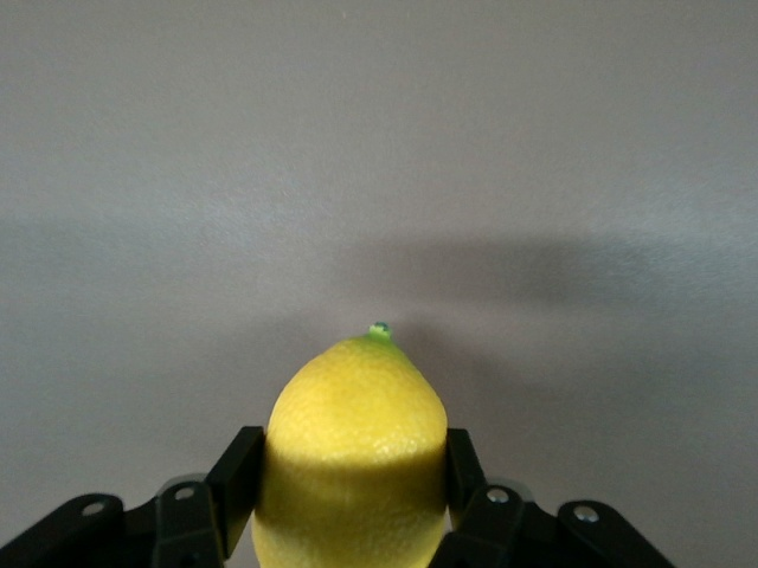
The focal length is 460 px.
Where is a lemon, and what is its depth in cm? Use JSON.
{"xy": [351, 497], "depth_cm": 12.5}
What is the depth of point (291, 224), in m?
0.215
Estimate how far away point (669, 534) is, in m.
0.224
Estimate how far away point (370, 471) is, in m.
0.127
